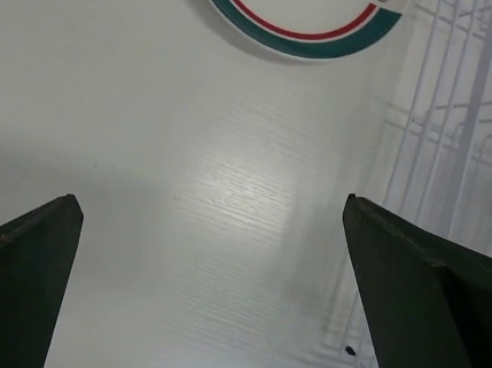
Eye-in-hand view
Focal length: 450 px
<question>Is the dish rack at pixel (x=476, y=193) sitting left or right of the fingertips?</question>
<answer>right</answer>
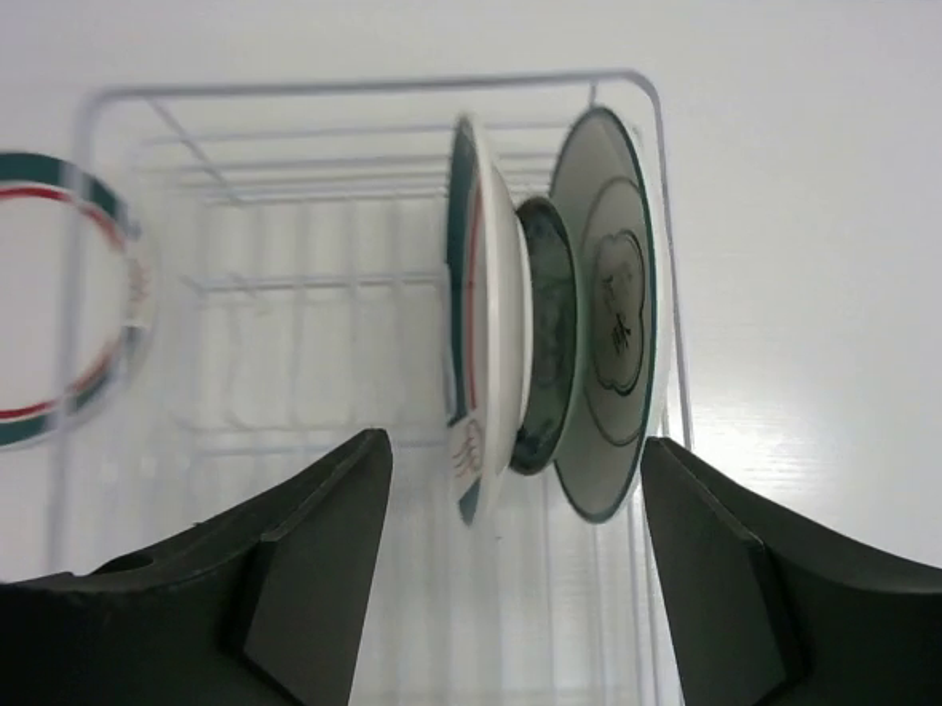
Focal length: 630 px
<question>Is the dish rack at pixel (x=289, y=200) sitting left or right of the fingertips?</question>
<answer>left</answer>
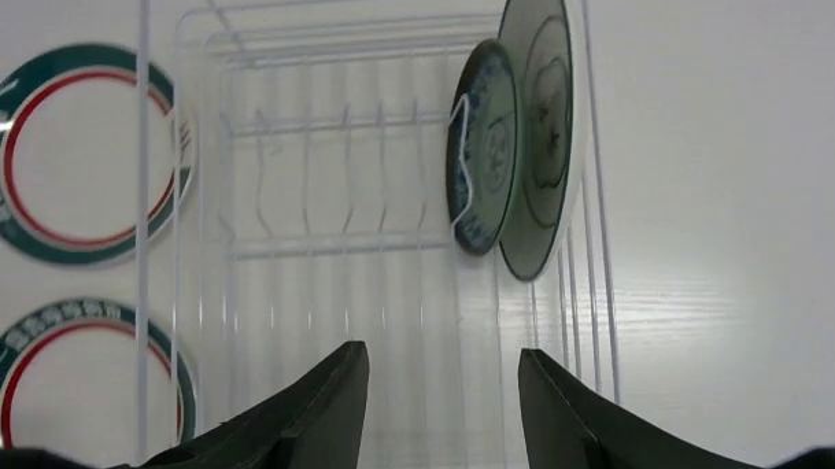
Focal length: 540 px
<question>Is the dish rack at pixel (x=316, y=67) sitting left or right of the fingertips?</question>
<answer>left</answer>
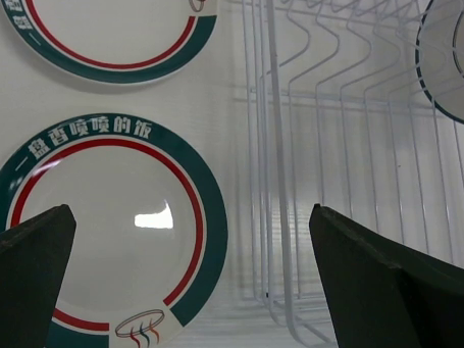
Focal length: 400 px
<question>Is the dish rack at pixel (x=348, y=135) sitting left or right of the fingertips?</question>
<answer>right</answer>
